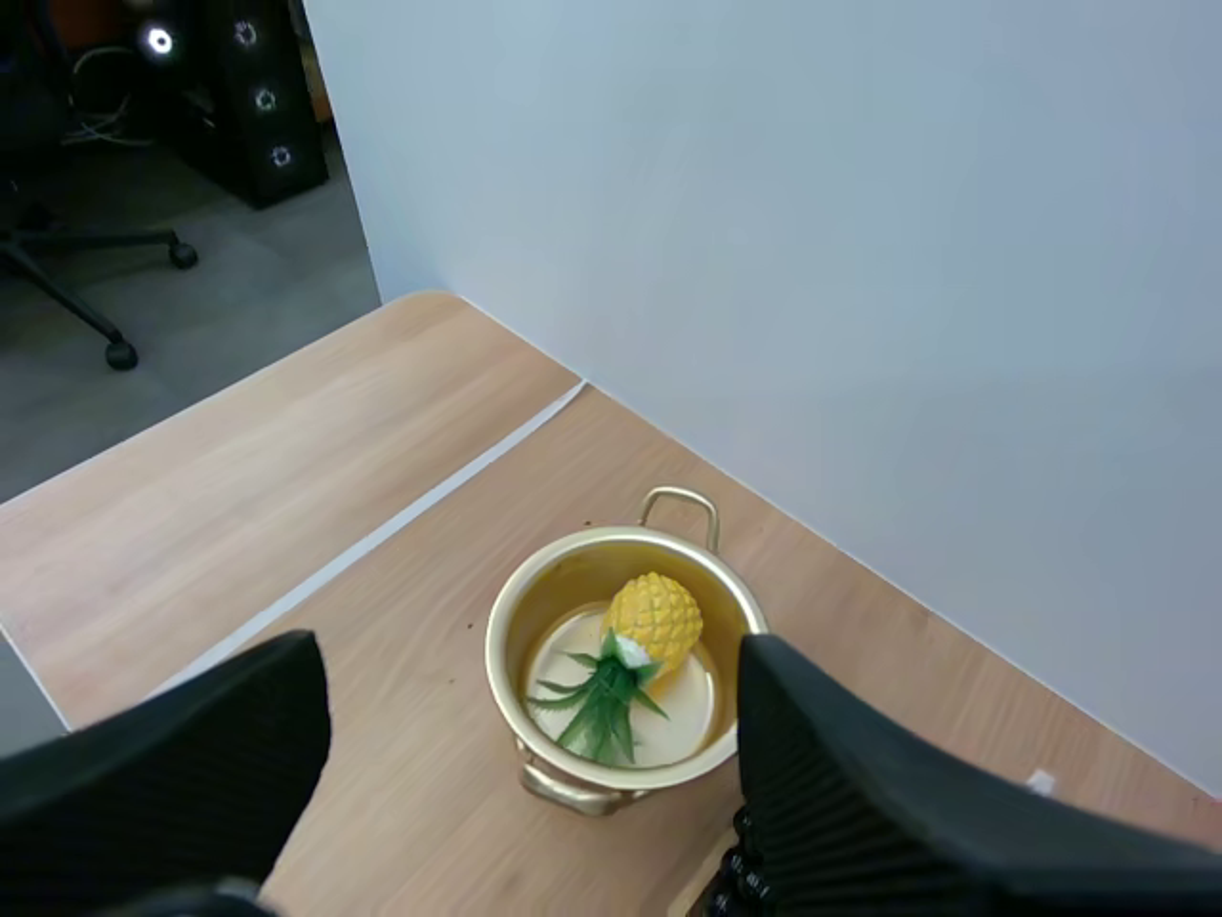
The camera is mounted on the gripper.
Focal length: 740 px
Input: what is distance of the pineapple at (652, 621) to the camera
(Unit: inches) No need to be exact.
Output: Somewhere near 18 inches.
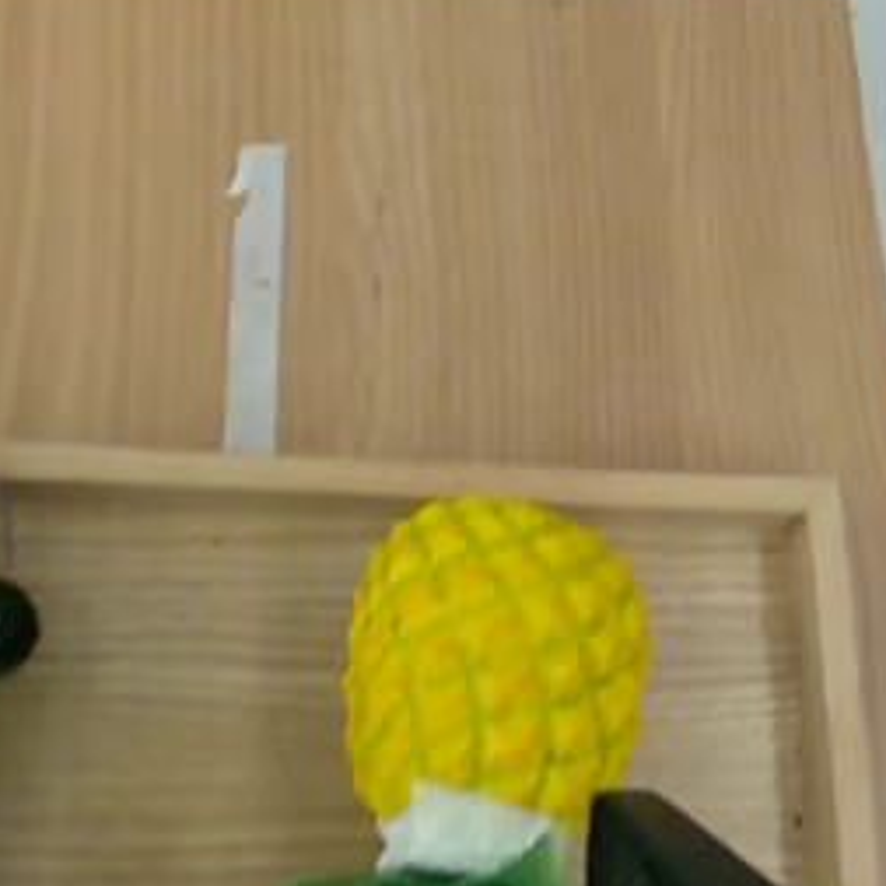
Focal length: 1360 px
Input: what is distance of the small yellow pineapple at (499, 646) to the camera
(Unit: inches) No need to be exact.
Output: Somewhere near 9 inches.
